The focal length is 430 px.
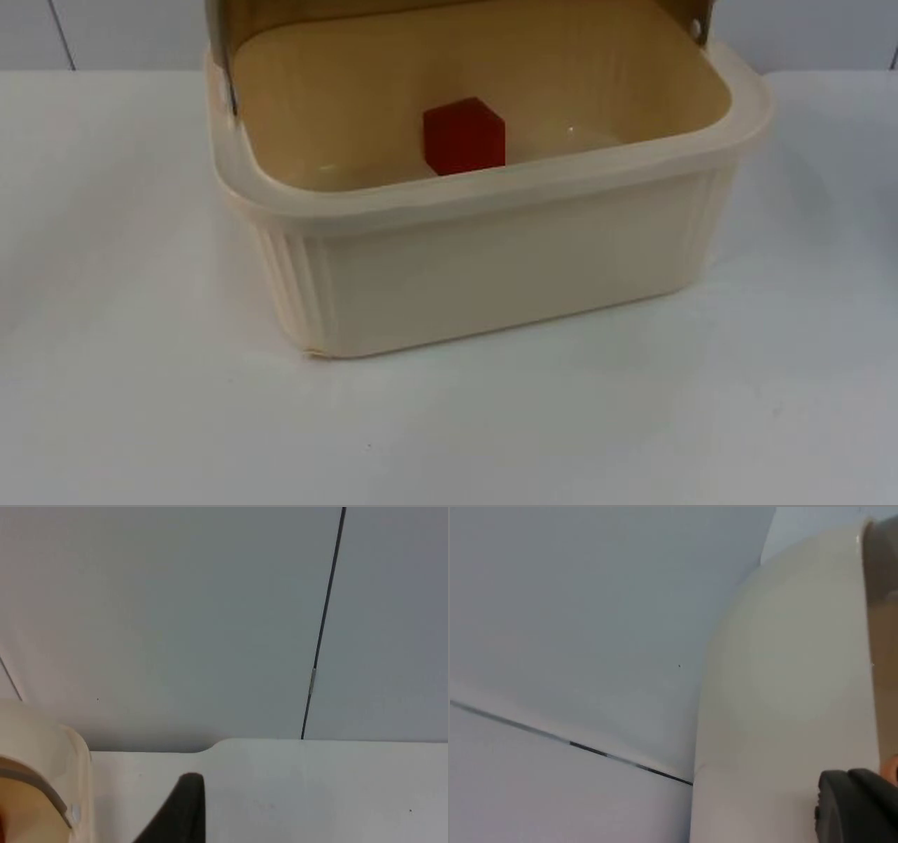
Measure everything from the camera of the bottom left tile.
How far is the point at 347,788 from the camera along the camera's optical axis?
58.1 centimetres

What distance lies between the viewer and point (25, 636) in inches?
20.64

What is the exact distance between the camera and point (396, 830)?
0.535 meters

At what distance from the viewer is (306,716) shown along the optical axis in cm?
60.6

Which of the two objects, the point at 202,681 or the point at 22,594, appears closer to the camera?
the point at 22,594

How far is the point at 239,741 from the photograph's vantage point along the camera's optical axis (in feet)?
2.114

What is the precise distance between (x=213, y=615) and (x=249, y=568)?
0.236 ft

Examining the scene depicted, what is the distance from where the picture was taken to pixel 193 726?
0.631m

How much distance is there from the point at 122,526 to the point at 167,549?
0.151 ft

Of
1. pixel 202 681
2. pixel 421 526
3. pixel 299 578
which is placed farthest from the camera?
pixel 202 681

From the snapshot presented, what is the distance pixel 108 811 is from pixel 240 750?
0.661 feet

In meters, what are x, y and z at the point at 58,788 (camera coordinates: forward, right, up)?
(0.371, -0.142, -0.087)

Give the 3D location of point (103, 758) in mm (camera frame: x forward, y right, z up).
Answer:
(628, -176, -105)

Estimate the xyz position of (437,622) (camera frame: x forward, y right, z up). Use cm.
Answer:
(47.9, 23.9, 7.3)

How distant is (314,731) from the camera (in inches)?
24.70

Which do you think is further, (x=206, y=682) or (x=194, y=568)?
(x=206, y=682)

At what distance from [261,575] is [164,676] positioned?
0.195m

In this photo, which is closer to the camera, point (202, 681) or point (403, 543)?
point (403, 543)

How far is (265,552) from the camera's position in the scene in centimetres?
42.7

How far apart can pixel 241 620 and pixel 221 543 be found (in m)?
0.096

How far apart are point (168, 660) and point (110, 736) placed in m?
0.190

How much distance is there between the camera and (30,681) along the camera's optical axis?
0.581m

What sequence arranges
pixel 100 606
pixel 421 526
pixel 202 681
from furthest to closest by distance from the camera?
pixel 202 681 > pixel 100 606 > pixel 421 526
